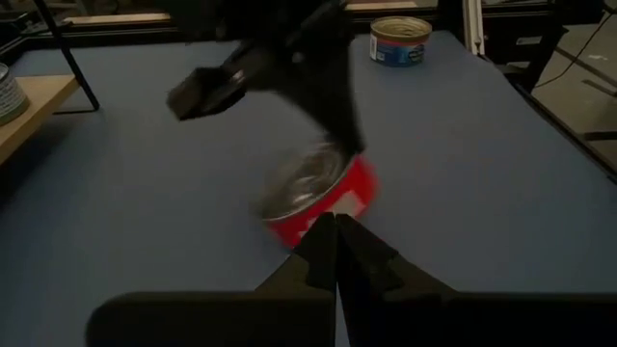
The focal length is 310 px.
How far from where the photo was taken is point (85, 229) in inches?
9.66

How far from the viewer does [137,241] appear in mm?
237

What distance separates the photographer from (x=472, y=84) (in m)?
0.40

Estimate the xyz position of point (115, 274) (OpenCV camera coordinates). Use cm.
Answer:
(-13.7, 6.9, 21.7)

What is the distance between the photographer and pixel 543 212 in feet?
0.81

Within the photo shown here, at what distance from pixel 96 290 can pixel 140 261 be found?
30 millimetres

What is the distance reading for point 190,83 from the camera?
0.19 m

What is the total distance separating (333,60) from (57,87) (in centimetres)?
32.2

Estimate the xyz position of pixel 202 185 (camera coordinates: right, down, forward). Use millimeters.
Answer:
(-96, 8, 278)

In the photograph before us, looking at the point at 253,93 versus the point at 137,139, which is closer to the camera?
the point at 137,139

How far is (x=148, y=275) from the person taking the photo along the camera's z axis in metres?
0.22

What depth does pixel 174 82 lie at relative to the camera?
1.382 ft

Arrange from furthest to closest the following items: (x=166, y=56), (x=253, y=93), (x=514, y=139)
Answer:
(x=166, y=56)
(x=253, y=93)
(x=514, y=139)

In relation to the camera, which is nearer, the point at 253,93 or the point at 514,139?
the point at 514,139

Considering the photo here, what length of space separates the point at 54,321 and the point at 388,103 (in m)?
0.35

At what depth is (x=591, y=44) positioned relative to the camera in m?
2.30

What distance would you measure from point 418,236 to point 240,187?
0.502ft

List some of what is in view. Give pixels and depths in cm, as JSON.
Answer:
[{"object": "red tin", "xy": [318, 198], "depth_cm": 18.2}]
